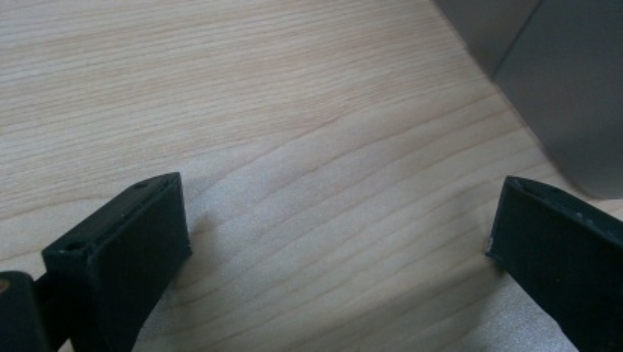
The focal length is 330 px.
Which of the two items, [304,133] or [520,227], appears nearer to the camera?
[520,227]

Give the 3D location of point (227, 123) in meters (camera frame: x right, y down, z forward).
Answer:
(-0.038, -0.024, 0.149)

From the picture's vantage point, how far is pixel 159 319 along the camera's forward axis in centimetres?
11.5

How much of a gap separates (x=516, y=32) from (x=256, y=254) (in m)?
0.14

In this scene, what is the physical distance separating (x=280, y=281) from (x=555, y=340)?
104mm

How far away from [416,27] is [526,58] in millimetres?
60

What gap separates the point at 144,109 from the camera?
0.490 ft

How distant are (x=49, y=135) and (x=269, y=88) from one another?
99 millimetres

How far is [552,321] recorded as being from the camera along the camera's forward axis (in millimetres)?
123

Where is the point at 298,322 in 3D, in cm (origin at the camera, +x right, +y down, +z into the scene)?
(-0.5, 5.3, 11.8)

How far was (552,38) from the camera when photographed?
129 mm

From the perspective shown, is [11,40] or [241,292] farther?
[11,40]

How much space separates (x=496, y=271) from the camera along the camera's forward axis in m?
0.13

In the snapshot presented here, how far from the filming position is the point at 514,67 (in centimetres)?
15.1

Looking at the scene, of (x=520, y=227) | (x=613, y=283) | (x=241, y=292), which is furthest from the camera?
(x=241, y=292)

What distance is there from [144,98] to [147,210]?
0.314ft

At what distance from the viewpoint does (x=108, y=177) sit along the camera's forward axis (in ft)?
0.44

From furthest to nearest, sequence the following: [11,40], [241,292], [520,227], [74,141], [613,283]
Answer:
[11,40] > [74,141] > [241,292] > [520,227] > [613,283]

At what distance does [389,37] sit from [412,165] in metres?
0.08

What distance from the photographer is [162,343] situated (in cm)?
11.3

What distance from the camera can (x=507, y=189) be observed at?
9.2cm

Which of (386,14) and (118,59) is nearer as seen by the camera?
(118,59)

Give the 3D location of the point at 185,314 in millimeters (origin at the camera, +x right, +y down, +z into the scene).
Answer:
(-45, 50, 116)
